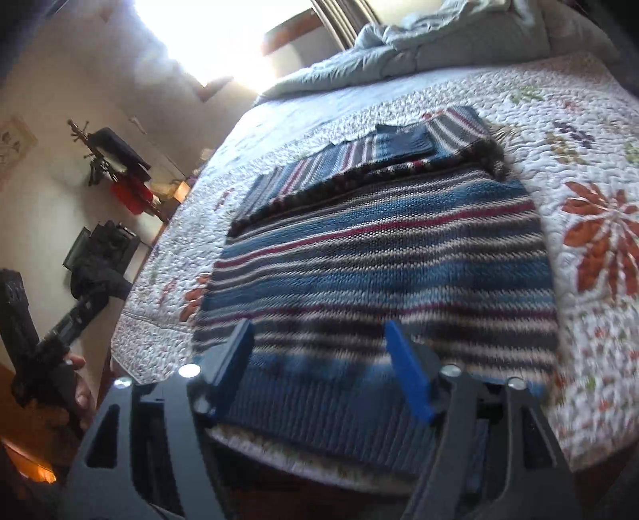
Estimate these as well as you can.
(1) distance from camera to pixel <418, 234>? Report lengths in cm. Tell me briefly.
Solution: The range from the camera to pixel <418, 234> is 25.4 cm.
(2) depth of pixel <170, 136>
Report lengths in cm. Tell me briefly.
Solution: Judging by eye, pixel <170, 136> is 211.5 cm from the camera.
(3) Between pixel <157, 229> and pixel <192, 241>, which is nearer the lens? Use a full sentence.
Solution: Out of pixel <192, 241> and pixel <157, 229>, closest to the camera is pixel <192, 241>.
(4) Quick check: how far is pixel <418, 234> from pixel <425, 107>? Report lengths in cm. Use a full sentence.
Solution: The actual distance between pixel <418, 234> and pixel <425, 107> is close to 38.9 cm.
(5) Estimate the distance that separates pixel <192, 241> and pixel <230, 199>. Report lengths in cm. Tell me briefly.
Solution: Pixel <192, 241> and pixel <230, 199> are 16.2 cm apart.
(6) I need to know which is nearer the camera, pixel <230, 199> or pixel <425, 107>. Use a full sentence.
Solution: Comparing how far pixel <230, 199> and pixel <425, 107> are from the camera, the nearer is pixel <425, 107>.
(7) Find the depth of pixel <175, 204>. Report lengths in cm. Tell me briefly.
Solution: Pixel <175, 204> sits 222.4 cm from the camera.
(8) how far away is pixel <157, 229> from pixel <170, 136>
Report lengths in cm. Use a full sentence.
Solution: Pixel <157, 229> lies at a distance from pixel <170, 136> of about 107.7 cm.
